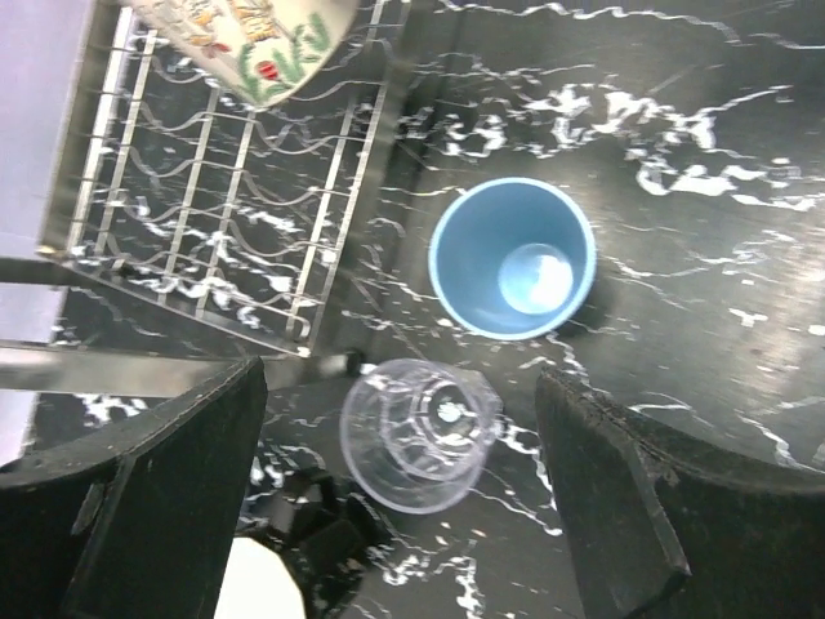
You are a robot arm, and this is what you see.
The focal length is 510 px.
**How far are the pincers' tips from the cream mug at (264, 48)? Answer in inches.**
~8.3 in

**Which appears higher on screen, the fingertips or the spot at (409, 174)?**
the spot at (409, 174)

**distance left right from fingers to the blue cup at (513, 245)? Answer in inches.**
right by 2.9 in

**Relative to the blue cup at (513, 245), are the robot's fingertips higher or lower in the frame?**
lower

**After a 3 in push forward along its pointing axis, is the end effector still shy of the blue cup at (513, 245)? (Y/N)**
Y

